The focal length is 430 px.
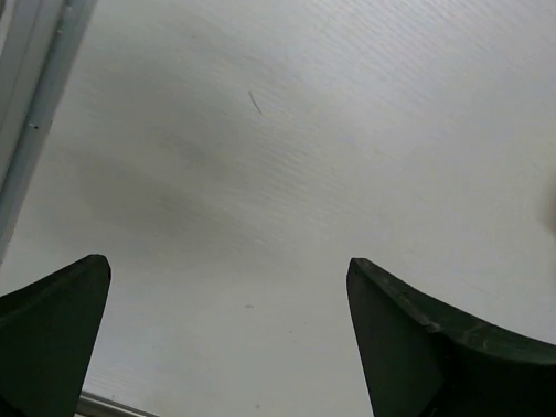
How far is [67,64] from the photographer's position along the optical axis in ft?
0.696

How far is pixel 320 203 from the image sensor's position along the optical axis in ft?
0.845

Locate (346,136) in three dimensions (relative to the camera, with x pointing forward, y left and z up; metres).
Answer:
(0.240, -0.037, 0.039)

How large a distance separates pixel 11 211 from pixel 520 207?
1.003 feet

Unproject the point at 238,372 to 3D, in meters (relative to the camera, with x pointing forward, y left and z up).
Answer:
(0.319, 0.029, -0.122)

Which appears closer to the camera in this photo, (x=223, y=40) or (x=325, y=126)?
(x=223, y=40)

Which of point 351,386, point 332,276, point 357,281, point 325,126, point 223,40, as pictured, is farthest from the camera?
point 351,386

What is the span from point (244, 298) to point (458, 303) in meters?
0.146

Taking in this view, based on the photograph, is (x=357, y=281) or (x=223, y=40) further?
(x=223, y=40)

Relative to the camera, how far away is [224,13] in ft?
0.676

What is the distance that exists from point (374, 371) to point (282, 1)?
0.549ft

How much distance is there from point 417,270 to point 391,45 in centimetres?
14.2

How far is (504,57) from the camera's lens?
8.96 inches

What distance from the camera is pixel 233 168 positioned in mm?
243

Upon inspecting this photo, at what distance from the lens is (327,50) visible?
0.715 feet

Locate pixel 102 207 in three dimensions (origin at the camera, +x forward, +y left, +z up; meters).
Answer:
(0.247, 0.104, 0.000)

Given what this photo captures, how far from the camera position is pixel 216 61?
0.707 ft

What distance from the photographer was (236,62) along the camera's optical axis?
0.217m

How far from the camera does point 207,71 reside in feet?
0.713

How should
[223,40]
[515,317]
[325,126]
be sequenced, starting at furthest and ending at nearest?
1. [515,317]
2. [325,126]
3. [223,40]

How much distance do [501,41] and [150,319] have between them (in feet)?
0.856

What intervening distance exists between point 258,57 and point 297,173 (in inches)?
2.62

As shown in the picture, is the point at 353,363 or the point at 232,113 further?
the point at 353,363
